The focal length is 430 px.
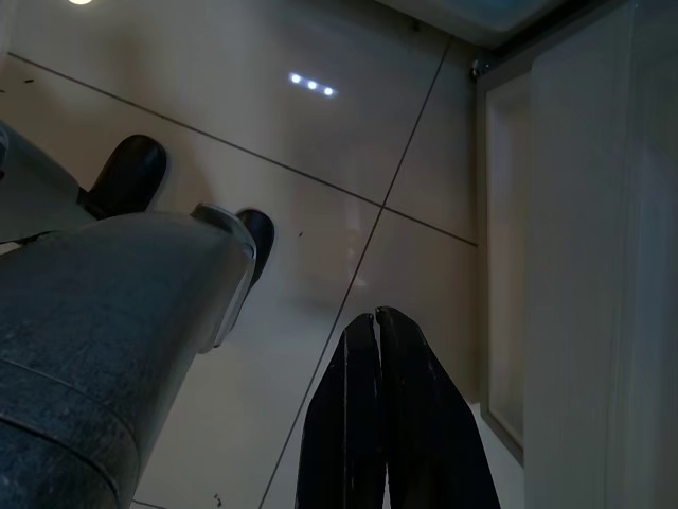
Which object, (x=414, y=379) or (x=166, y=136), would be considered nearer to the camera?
(x=414, y=379)

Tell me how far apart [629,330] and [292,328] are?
439 millimetres

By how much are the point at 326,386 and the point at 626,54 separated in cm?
39.3

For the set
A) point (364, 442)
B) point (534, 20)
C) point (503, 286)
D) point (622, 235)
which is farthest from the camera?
point (503, 286)

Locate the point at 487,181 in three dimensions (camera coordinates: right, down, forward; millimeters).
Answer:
(207, -92, 586)

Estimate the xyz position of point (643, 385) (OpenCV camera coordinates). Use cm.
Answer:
(24.6, 11.1, 33.8)

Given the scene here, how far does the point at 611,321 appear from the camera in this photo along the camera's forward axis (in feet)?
1.157

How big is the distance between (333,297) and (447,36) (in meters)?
0.419

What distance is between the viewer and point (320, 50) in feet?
1.964

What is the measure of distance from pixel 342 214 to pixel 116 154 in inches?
12.85

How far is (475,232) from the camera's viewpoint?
2.167 ft

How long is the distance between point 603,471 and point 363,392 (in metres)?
0.397

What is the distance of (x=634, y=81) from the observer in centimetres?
32.9

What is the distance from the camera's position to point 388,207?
64.3 cm

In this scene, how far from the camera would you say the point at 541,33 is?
0.475 meters

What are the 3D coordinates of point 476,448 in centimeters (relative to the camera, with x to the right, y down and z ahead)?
(2.2, 3.1, 6.6)

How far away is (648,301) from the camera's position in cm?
33.1

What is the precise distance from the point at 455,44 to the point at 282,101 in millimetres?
265

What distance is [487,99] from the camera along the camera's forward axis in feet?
1.869

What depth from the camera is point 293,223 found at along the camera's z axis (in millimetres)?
633

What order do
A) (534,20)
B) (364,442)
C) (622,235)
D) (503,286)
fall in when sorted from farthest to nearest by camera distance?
(503,286) → (534,20) → (622,235) → (364,442)

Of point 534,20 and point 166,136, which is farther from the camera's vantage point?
point 166,136

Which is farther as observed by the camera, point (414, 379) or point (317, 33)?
point (317, 33)
